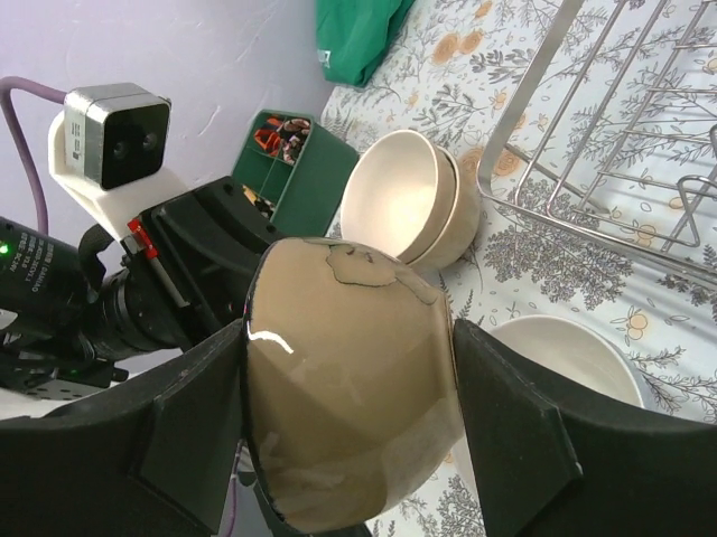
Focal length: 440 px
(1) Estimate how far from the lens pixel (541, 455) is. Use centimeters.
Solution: about 7.4 cm
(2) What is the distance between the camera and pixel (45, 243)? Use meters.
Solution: about 0.234 m
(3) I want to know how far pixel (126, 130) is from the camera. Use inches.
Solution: about 8.0 in
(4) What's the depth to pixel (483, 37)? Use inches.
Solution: about 18.4 in
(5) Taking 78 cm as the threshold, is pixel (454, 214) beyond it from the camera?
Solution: no
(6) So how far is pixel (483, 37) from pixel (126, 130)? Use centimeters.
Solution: about 40.4 cm
